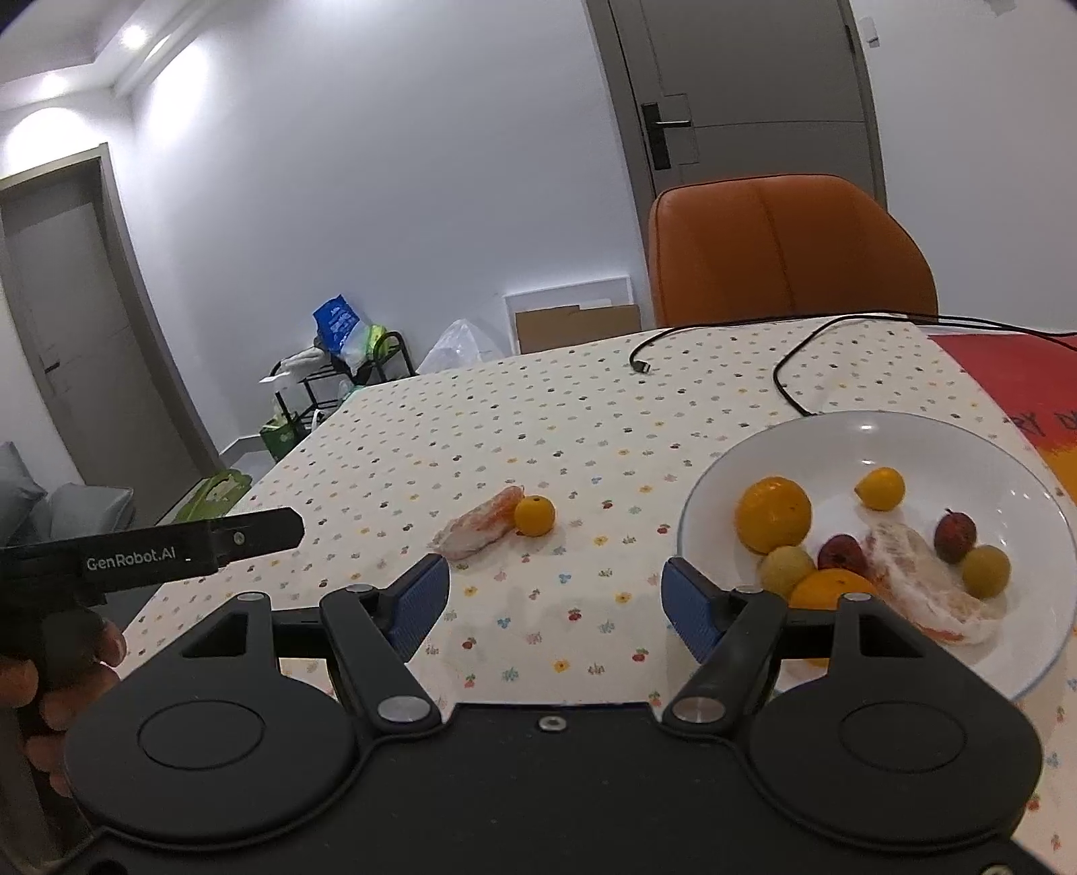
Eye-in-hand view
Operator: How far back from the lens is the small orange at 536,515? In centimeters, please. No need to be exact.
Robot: I'd estimate 30 cm.
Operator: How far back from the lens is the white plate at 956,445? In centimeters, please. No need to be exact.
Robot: I'd estimate 22 cm.
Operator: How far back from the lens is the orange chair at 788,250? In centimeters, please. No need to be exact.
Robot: I'd estimate 63 cm.
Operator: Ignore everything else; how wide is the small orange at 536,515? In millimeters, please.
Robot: Something like 25 mm.
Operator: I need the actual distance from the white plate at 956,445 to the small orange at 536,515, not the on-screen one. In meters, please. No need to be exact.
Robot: Estimated: 0.26 m.
